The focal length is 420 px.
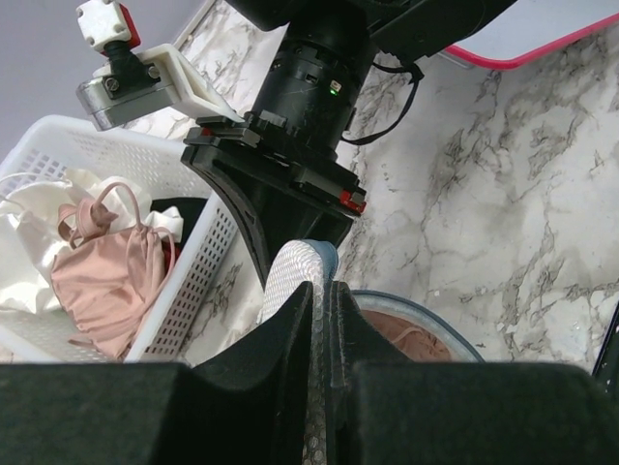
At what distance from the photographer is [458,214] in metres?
0.442

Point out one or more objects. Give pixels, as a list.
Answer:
- dusty-pink bra (406, 334)

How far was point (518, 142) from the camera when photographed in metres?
0.449

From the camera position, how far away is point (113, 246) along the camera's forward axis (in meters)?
0.457

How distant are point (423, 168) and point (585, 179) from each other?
168 mm

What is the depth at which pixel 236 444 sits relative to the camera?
0.150 feet

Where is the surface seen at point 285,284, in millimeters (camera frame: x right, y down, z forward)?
(-9, 21, 174)

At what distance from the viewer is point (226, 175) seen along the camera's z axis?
0.728 ft

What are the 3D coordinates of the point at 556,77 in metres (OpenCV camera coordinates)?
(0.286, -0.179, 0.463)

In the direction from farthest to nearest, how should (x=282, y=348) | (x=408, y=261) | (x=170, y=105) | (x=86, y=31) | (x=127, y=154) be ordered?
(x=127, y=154), (x=408, y=261), (x=170, y=105), (x=86, y=31), (x=282, y=348)

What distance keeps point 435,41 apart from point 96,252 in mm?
403

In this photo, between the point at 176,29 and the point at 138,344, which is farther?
the point at 176,29

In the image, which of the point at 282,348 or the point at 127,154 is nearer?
the point at 282,348

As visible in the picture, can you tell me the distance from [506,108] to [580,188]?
12.8 cm

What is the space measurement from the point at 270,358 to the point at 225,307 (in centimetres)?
43.2

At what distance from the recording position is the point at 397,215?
46.7 centimetres

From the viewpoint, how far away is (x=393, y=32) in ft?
0.703

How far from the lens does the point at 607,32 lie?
46.2cm
